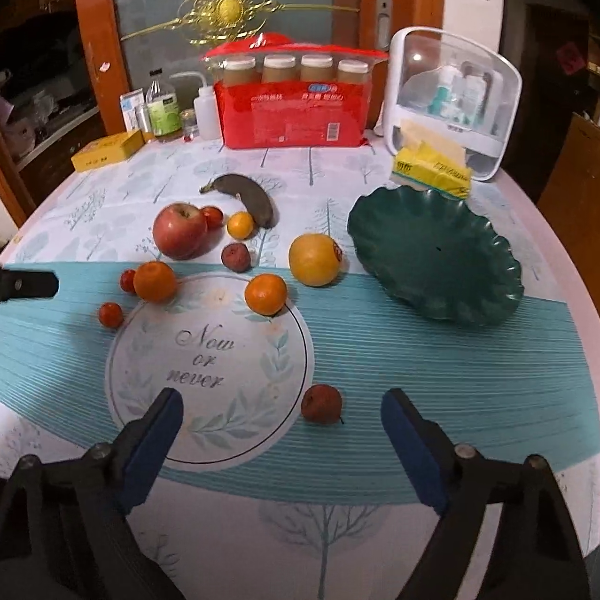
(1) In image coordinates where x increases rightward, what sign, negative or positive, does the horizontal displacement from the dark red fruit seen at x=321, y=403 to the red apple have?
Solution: negative
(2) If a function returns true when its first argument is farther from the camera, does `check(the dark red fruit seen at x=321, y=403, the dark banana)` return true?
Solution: no
